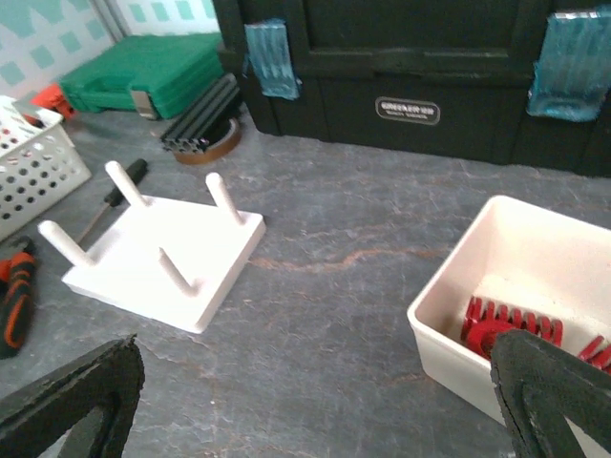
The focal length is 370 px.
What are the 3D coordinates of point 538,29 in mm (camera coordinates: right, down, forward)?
(160, -134, 248)

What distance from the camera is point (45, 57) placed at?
0.634m

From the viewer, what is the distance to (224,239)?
334 mm

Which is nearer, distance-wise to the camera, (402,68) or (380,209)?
(402,68)

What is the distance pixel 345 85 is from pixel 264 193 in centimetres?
13.3

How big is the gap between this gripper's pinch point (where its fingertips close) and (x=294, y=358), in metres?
0.175

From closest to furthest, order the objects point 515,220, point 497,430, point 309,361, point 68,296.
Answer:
point 497,430 < point 515,220 < point 309,361 < point 68,296

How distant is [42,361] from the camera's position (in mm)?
300

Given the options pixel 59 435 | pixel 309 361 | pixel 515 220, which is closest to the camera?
pixel 59 435

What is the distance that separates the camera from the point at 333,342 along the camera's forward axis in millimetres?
263

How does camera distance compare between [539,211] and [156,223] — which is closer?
[539,211]

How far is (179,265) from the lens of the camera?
325mm

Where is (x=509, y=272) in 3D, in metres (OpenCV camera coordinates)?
(0.145, 0.032, 0.259)

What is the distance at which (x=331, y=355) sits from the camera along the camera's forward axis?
0.256 metres

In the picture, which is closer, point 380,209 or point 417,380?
point 417,380

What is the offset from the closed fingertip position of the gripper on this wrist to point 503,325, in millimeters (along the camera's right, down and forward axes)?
(104, 19, 97)

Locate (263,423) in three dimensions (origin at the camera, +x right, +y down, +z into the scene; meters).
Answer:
(-0.025, 0.125, 0.235)

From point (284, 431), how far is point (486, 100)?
0.958ft

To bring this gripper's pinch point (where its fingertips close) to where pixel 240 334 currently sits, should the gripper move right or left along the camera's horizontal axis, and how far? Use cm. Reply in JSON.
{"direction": "left", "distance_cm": 4.9}

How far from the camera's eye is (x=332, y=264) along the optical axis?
0.310m

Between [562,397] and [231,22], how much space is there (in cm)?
38.5

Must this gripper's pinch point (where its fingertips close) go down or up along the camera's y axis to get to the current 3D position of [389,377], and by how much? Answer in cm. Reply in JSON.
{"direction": "down", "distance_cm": 6.4}

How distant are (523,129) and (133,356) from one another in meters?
0.337

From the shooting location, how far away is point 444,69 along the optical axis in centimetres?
29.3

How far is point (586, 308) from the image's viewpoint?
235mm

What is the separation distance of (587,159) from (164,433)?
1.266ft

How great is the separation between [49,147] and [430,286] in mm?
448
